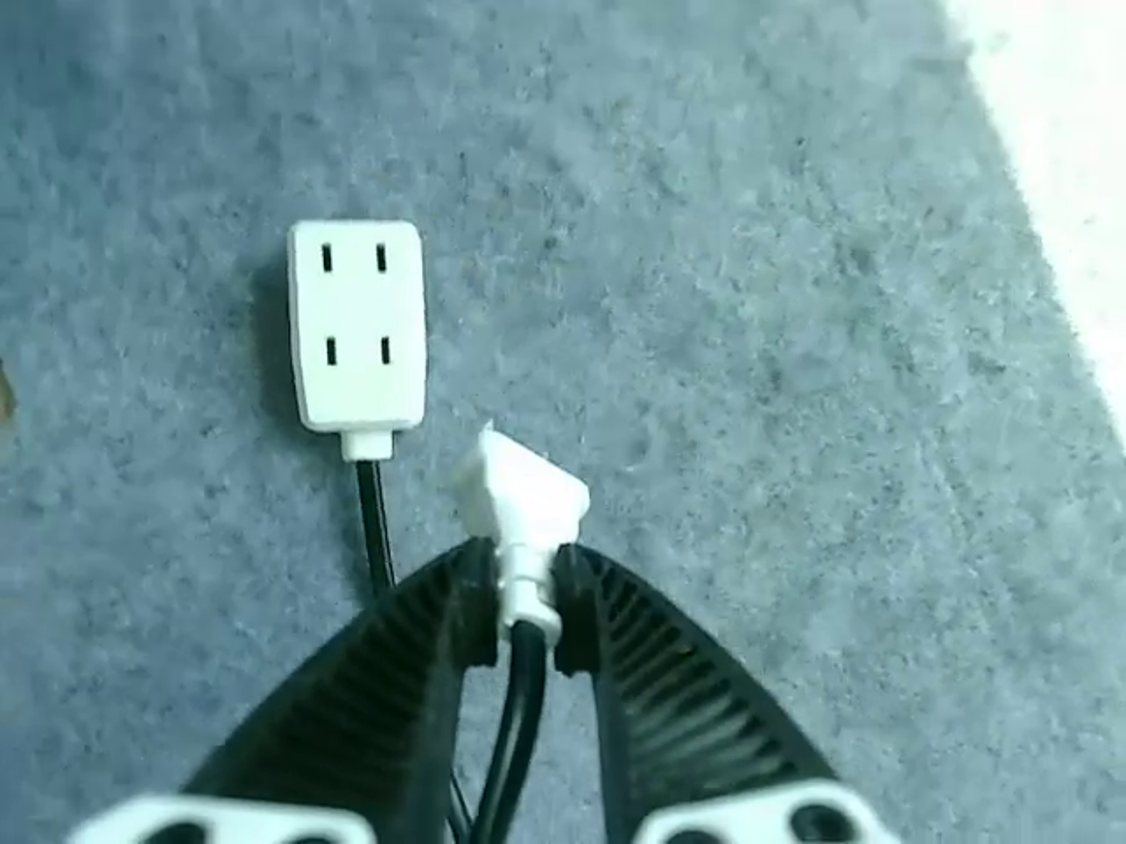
Query: I'm curious how wide the white outlet socket near (359, 324) is. No need to be exact.
Result: 3 cm
Query: Longest side of the white outlet socket near (359, 324) — how long? No need to be exact.
Result: 5 cm
Query: The white outlet socket near (359, 324) is how far from the camera? No need to be exact.
Result: 18 cm
